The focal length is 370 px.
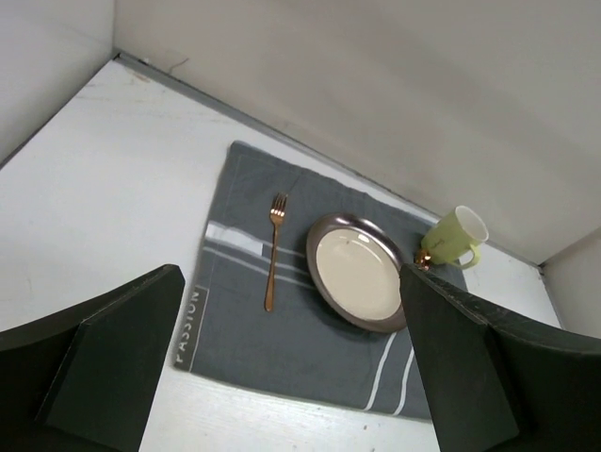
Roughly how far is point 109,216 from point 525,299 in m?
0.873

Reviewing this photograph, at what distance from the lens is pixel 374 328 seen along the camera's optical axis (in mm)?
539

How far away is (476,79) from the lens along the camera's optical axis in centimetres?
65.4

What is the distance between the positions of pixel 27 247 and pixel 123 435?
1.309 feet

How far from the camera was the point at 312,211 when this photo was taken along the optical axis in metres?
0.654

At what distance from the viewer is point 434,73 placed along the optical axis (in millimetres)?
653

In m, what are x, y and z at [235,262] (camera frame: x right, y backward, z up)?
(-0.090, -0.518, -0.052)

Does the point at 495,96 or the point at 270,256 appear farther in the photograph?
the point at 495,96

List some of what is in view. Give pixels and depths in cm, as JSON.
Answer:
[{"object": "plate", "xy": [360, 280], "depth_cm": 61.0}]

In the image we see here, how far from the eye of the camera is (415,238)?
75.7cm

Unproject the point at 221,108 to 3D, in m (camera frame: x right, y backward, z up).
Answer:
(-0.153, -0.719, 0.229)

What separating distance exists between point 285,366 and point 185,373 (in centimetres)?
12.5

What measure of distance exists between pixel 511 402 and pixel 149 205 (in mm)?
512

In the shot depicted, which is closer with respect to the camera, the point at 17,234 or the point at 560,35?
the point at 17,234

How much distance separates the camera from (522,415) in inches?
2.68

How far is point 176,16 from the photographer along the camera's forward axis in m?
0.623

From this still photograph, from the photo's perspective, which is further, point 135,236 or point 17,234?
point 135,236

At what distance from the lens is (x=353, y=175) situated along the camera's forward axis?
809mm
